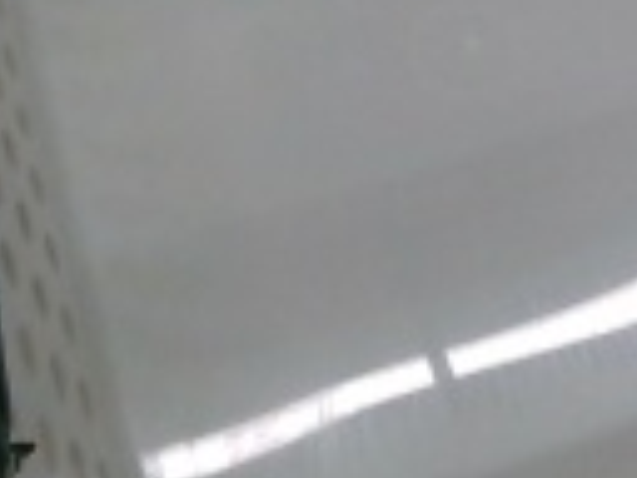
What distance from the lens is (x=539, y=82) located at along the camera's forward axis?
0.795ft

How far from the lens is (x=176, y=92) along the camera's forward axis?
0.246 meters

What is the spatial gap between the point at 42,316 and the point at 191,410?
0.127 feet

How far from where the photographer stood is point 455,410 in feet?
0.701

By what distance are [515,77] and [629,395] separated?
0.253 feet

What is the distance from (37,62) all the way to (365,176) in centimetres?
8.0

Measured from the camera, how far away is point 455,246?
8.96 inches

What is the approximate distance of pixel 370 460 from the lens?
8.29 inches

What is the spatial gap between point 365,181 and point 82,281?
0.205 feet

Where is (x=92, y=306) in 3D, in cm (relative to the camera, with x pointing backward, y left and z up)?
(-22.6, 4.5, -1.4)

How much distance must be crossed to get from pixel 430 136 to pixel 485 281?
3.6cm

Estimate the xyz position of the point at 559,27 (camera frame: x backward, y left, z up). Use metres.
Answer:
(-0.248, -0.057, 0.050)

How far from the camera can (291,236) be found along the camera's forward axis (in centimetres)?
23.1

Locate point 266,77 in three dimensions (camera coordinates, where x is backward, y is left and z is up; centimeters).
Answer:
(-24.7, 1.1, 3.7)

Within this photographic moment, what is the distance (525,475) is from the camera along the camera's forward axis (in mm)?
208

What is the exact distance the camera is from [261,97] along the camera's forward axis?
24.4 centimetres

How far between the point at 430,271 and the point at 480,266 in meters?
0.011

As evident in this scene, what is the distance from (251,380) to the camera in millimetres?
218
